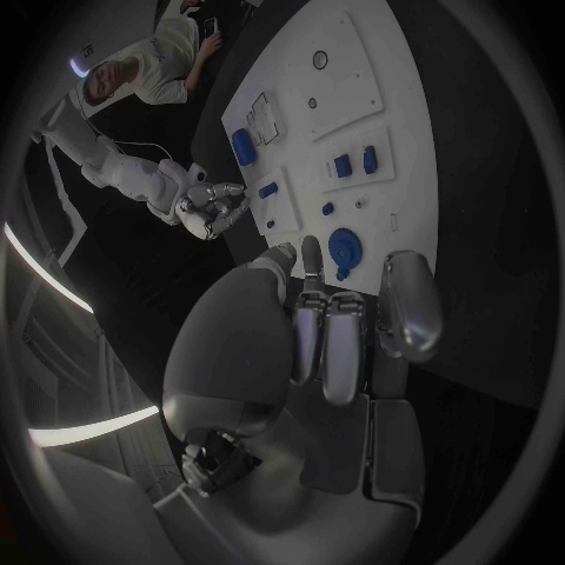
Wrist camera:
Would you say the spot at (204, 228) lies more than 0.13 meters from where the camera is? yep
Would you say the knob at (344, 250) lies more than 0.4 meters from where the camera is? nope
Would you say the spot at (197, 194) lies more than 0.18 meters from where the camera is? yep
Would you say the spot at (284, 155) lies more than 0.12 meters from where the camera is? yep
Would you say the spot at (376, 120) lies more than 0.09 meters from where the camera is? yep
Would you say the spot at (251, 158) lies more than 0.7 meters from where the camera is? nope
